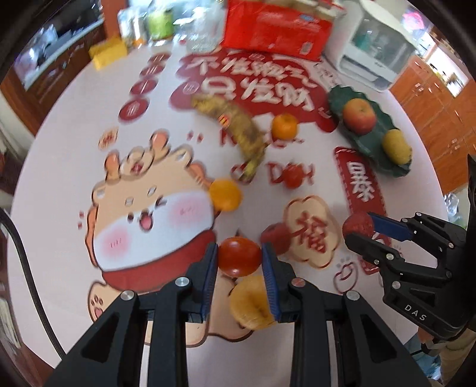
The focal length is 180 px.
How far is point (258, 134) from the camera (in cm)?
21.1
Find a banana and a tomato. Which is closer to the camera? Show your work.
Banana: pixel (232, 117), depth ≈ 21.3 cm
Tomato: pixel (238, 254), depth ≈ 11.1 cm
Depths: 11.1 < 21.3
Answer: tomato
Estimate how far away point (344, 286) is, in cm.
18.8
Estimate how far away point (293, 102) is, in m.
0.288
